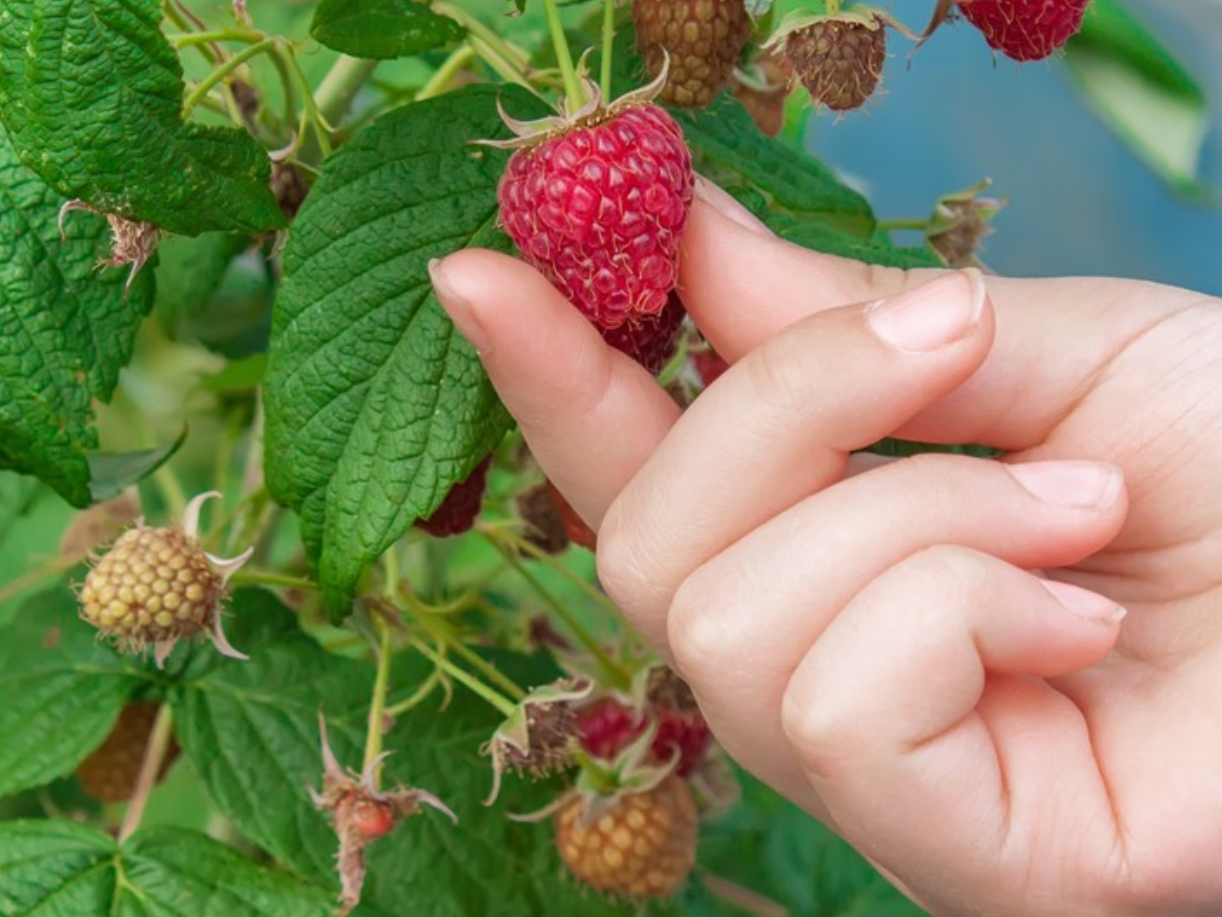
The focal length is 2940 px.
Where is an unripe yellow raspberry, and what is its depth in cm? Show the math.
Pixel: (158, 590)
Opposite edges: (82, 614), (247, 559)
Apparent size = sqrt((247 - 82)**2 + (614 - 559)**2) = 174 px
Physical size ~ 2.1 cm
Distance from the camera = focal length * physical size / apparent size = 2940 * 2.1 / 174 = 35.5 cm
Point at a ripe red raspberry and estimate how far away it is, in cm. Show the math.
Pixel: (602, 207)
Opposite edges: (595, 108), (611, 328)
Apparent size = sqrt((611 - 595)**2 + (328 - 108)**2) = 221 px
Physical size ~ 2.3 cm
Distance from the camera = focal length * physical size / apparent size = 2940 * 2.3 / 221 = 30.6 cm
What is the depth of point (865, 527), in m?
0.318
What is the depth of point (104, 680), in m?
0.384
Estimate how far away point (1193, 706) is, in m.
0.328
